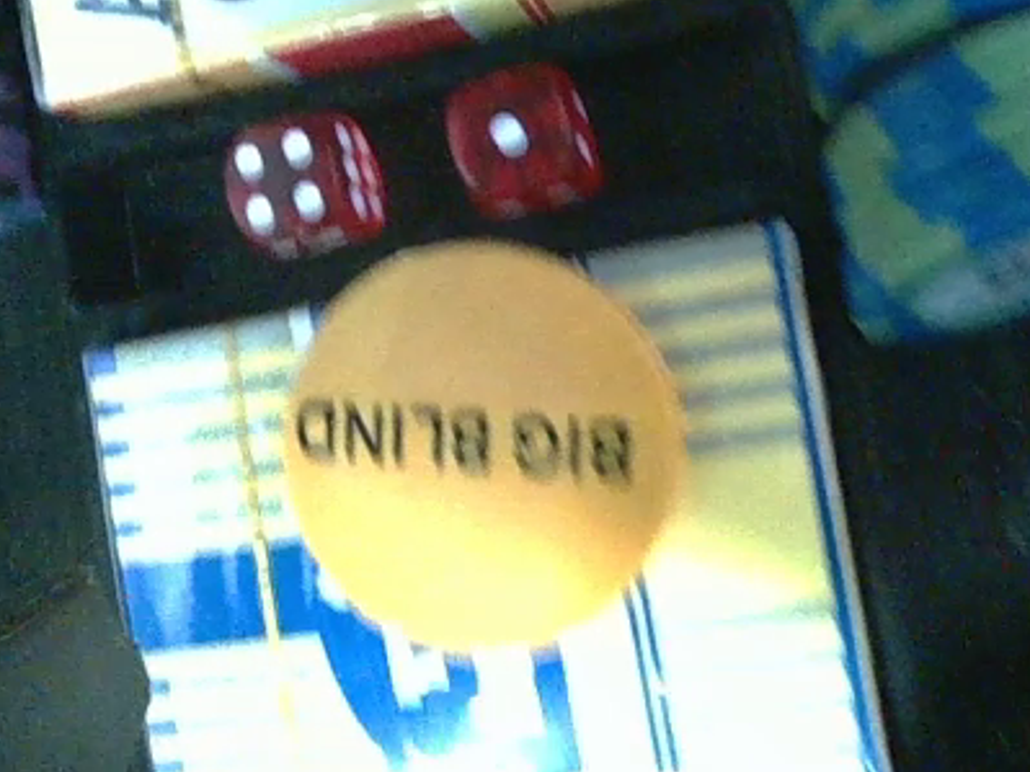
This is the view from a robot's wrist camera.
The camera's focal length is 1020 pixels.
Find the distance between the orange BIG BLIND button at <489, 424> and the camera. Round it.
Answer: About 12 cm.
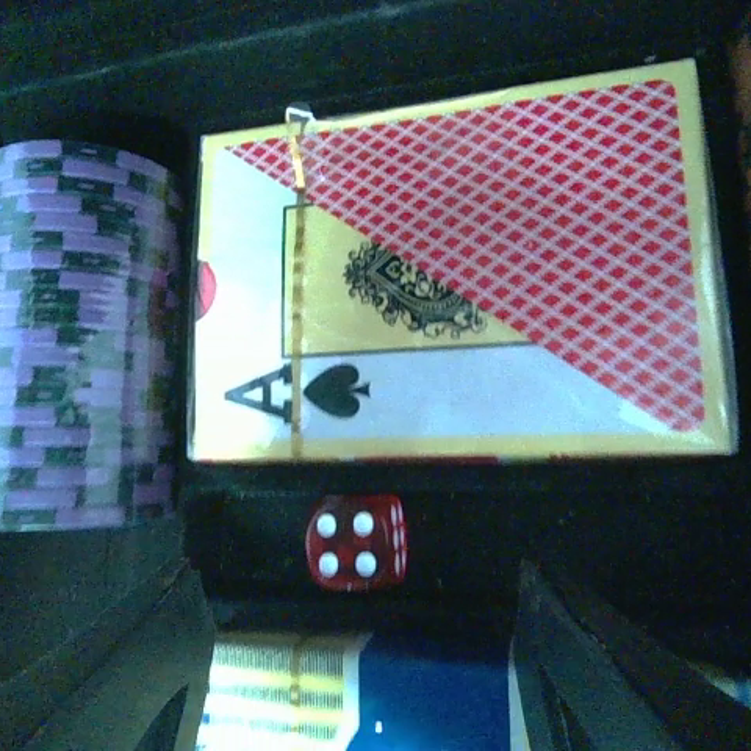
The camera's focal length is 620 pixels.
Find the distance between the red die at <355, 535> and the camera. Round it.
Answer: About 11 cm.
